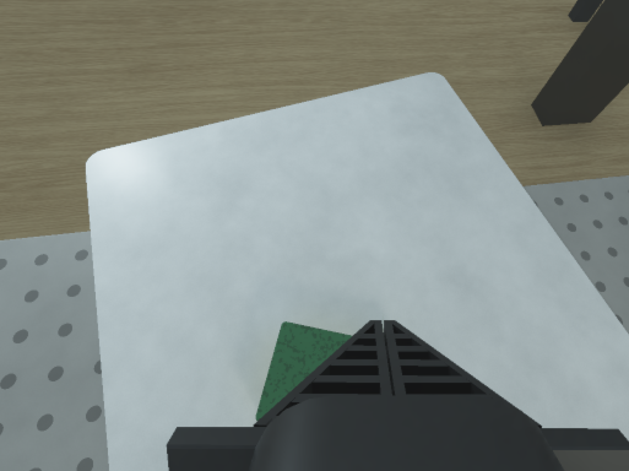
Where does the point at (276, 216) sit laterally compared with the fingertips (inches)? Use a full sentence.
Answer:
In the left-right direction, the point at (276, 216) is displaced from the claw by 3.5 in to the left.
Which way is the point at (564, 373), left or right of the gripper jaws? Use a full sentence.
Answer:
To center on the point at (564, 373), the arm must translate right.
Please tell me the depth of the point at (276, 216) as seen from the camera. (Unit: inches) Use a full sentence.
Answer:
The depth at the point at (276, 216) is 14.1 in.
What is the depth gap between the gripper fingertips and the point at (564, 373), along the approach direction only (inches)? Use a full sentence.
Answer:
Along the gripper's pointing direction, the point at (564, 373) lies ahead of the fingertips by 5.7 in.
